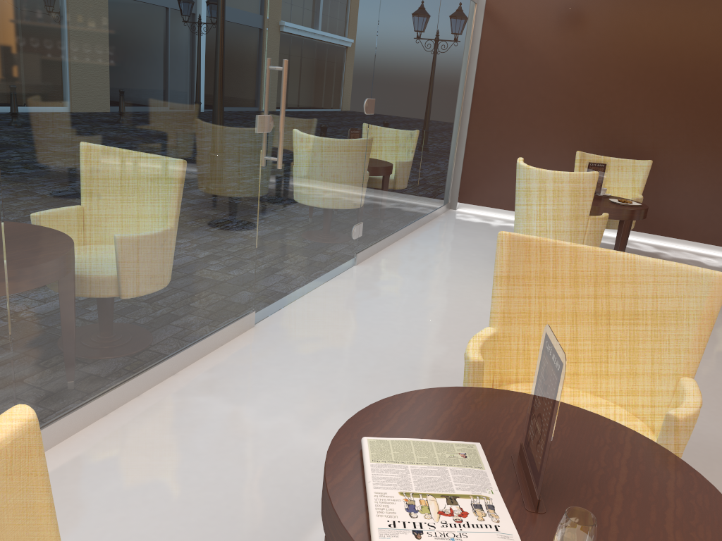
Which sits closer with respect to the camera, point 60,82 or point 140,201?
point 60,82

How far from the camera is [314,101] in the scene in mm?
3976

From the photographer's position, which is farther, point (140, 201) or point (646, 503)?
point (140, 201)

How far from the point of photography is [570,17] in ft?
23.6

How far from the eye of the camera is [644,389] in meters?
2.14

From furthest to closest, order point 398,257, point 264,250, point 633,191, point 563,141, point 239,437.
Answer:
point 563,141
point 633,191
point 398,257
point 264,250
point 239,437

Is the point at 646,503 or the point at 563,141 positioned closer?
the point at 646,503

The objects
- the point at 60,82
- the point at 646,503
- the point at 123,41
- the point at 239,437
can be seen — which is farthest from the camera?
the point at 239,437

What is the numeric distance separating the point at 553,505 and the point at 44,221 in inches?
74.1

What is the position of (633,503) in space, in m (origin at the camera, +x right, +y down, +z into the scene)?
(0.57, 0.49, 1.31)

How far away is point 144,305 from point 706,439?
8.85 ft

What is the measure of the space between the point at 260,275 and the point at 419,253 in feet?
7.81

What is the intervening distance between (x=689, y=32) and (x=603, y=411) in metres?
6.14

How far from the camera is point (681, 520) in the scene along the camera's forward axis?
49.9 inches

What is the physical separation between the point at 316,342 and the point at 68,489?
1.67 meters

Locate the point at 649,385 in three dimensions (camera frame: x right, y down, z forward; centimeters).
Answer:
(98, 39, 212)

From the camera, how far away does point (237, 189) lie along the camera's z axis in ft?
10.9

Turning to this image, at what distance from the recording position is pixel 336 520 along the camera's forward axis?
3.89 feet

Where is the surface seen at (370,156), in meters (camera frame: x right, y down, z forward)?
(0.08, -0.93, 5.10)

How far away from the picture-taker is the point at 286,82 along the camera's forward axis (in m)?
3.46

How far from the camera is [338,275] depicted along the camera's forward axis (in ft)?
16.2

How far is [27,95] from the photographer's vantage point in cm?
204

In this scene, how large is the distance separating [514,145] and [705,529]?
6924mm
